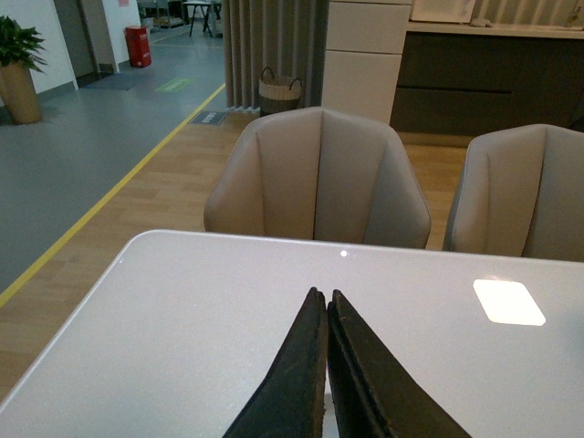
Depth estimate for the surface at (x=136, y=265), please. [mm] 635mm
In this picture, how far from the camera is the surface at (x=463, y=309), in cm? 56.1cm
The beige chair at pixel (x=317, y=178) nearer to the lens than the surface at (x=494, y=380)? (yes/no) No
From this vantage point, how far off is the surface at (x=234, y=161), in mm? 758mm
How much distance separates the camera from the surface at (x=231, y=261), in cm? 66.2cm
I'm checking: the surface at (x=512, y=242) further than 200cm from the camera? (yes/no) No
